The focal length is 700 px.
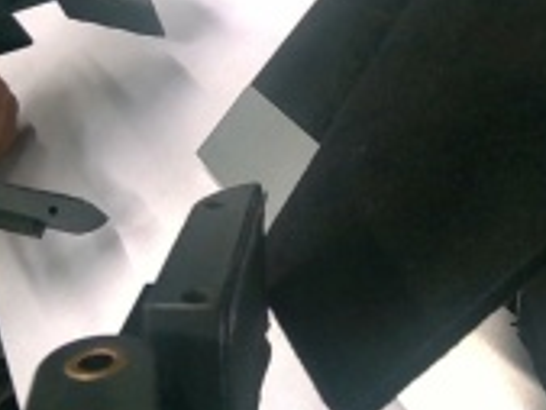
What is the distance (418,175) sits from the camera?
97 millimetres

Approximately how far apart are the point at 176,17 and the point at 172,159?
77mm

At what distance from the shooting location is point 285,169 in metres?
0.205

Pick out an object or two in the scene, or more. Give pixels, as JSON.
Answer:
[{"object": "black sheet", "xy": [460, 146]}]

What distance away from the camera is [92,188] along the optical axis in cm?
27.7

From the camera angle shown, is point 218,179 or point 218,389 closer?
point 218,389

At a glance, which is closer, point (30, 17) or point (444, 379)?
point (444, 379)

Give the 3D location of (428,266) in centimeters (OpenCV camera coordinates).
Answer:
(1.9, 0.7, 8.5)

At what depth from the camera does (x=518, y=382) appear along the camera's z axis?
131 millimetres

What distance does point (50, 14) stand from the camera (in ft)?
1.302

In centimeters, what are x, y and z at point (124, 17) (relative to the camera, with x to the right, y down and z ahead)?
(-5.5, -7.0, 26.7)

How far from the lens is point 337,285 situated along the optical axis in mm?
92

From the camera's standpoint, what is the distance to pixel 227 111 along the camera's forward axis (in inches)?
9.39

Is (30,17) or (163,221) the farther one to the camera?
(30,17)

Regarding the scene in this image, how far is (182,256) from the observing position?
0.270 feet

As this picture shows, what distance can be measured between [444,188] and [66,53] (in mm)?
301

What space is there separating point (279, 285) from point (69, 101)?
0.254 m
